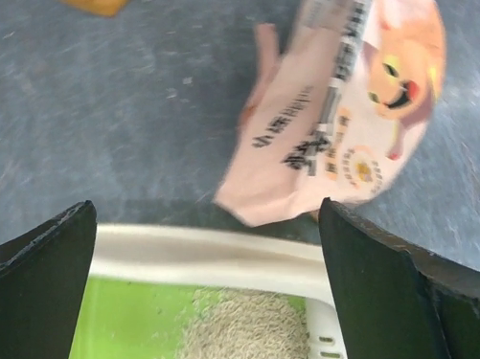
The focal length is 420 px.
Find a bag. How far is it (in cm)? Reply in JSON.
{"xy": [275, 188], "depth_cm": 26.5}
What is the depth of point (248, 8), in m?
0.46
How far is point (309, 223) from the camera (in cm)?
42.3
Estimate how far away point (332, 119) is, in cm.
27.7
